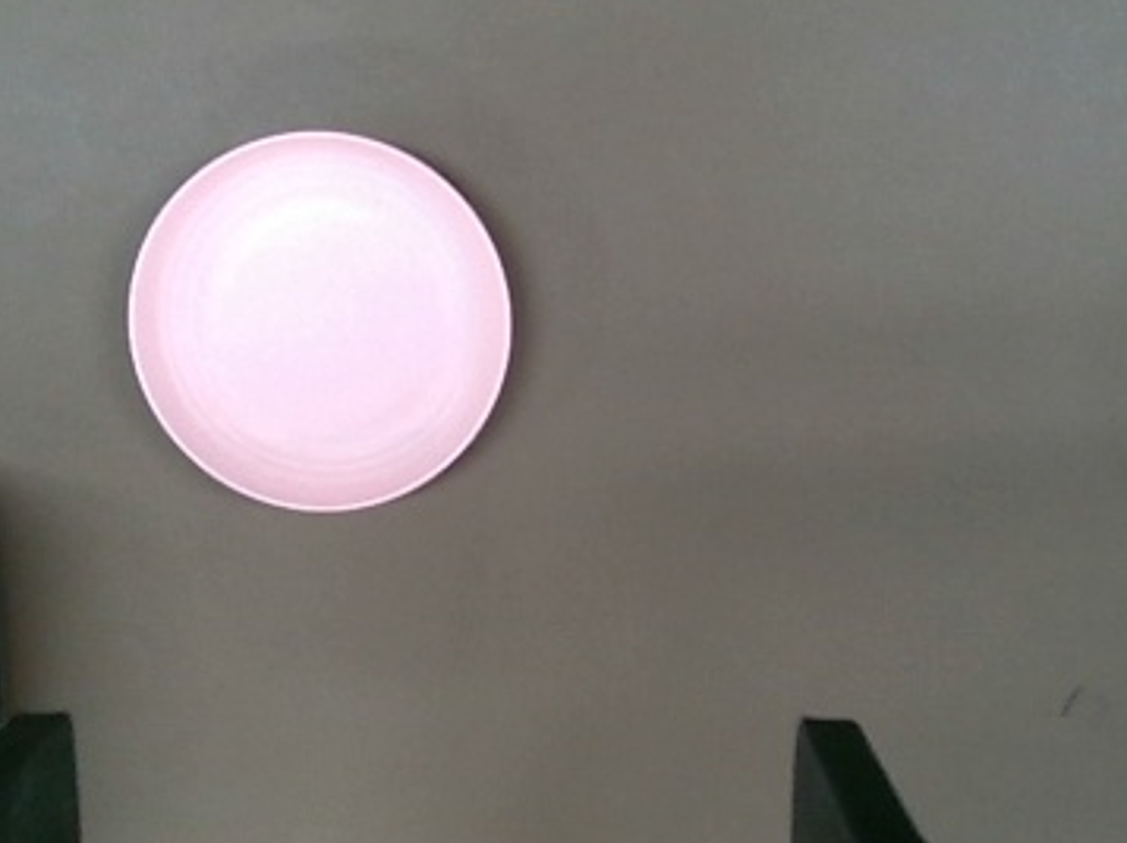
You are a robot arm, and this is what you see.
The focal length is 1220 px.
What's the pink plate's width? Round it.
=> Just about 20 cm.
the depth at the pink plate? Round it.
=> The pink plate sits about 66 cm away.
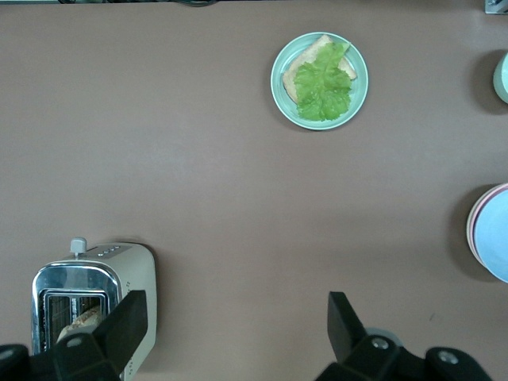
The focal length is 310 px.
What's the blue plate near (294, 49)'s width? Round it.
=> Just about 20 cm.
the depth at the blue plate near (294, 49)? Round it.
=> The blue plate near (294, 49) sits about 64 cm away.
